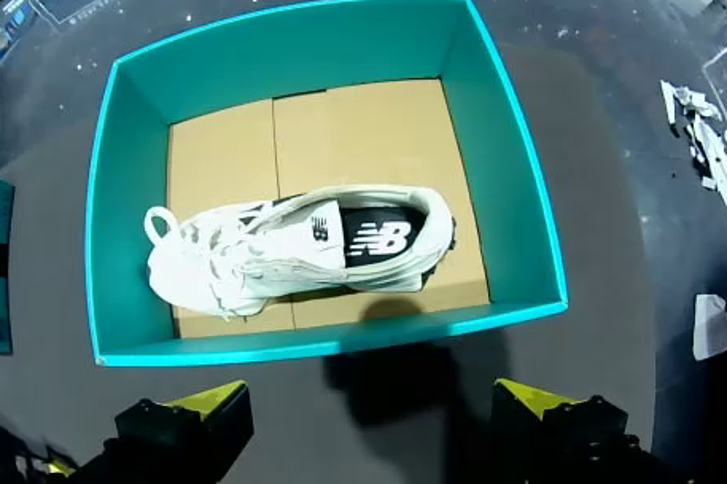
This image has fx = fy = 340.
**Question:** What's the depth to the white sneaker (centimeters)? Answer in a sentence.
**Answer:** That's 25.1 cm.

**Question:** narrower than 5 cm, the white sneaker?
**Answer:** No.

